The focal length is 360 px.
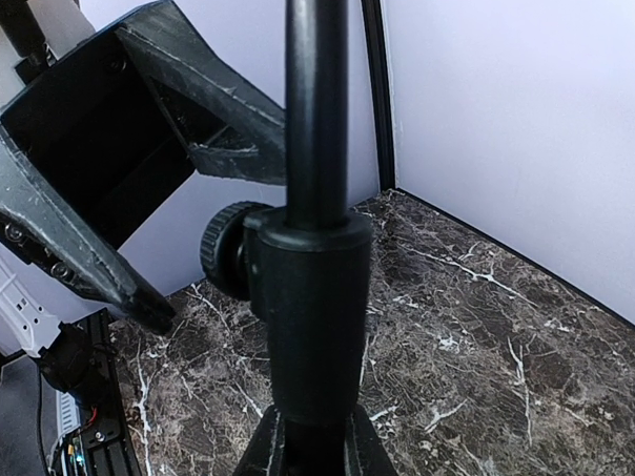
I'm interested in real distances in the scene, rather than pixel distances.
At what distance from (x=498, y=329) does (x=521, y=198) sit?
24.5cm

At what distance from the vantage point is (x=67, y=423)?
0.420 m

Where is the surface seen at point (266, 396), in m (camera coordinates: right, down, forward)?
(-0.069, 0.217, 0.458)

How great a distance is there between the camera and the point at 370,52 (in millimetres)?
712

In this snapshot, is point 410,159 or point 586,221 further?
point 410,159

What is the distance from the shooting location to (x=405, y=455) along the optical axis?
0.363 meters

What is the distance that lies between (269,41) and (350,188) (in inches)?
15.81

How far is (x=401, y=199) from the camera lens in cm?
81.4

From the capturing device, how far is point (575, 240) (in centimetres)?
50.0

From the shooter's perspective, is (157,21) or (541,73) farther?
(541,73)

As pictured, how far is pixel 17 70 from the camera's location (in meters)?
0.085

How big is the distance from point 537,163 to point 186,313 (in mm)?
662

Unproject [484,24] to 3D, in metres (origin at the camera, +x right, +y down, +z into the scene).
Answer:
(0.277, -0.353, 0.482)

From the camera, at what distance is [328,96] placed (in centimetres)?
5.0

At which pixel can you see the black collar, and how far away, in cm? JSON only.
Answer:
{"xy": [307, 289], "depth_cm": 5.5}

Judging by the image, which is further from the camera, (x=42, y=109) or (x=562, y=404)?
(x=562, y=404)

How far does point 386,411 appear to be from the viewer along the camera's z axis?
41.5cm

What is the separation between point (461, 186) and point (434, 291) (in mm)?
254
